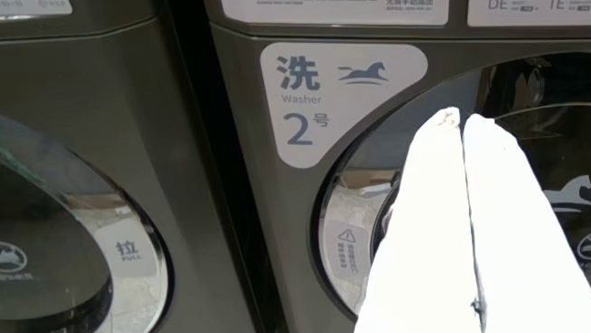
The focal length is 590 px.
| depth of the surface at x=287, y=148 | 61.7 cm |
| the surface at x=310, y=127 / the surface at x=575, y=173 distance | 29.6 cm |
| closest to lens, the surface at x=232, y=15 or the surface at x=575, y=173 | the surface at x=232, y=15 |
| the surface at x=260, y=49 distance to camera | 53.7 cm |
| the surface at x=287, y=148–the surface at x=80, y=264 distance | 33.8 cm |
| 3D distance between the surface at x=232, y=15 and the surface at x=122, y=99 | 15.3 cm |
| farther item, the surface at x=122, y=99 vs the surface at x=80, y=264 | the surface at x=80, y=264 |
